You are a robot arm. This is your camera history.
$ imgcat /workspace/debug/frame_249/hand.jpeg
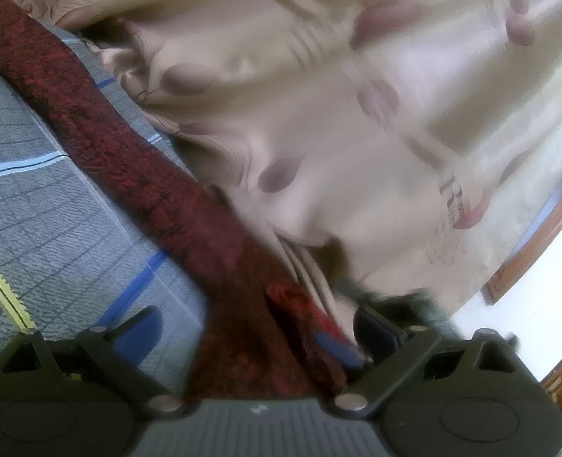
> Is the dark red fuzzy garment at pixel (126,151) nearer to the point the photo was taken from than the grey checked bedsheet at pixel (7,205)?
No
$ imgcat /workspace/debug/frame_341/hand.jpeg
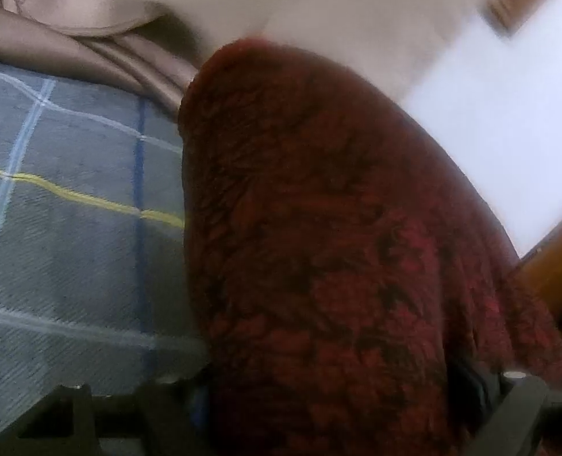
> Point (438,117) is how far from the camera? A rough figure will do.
586 mm
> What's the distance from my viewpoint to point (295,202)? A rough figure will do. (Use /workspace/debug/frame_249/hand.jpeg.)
496 mm
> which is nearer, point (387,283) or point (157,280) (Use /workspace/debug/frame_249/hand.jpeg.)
Point (157,280)
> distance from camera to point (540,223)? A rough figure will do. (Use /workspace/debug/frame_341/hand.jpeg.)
794 mm
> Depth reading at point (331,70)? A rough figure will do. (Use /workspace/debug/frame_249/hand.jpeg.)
453 mm
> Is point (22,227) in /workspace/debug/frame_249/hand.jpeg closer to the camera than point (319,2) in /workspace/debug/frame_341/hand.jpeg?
Yes
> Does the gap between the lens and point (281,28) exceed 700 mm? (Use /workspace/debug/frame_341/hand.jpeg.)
No
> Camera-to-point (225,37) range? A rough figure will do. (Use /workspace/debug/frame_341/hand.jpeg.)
385 mm
